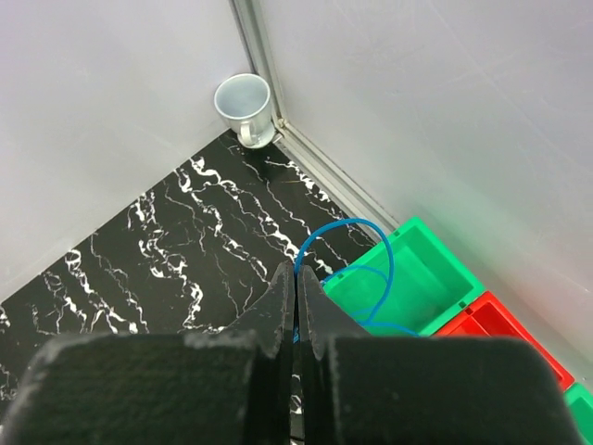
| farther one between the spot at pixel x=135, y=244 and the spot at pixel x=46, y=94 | the spot at pixel x=135, y=244 |
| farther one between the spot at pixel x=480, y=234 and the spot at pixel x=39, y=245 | the spot at pixel x=39, y=245 |
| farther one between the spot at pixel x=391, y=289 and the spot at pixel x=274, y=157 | the spot at pixel x=274, y=157 |
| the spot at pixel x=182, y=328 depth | 52.3 cm |
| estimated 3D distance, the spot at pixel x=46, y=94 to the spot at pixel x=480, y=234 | 51.9 cm |
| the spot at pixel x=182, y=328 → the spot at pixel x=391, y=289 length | 30.5 cm |
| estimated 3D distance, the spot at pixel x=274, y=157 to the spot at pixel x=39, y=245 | 38.8 cm |
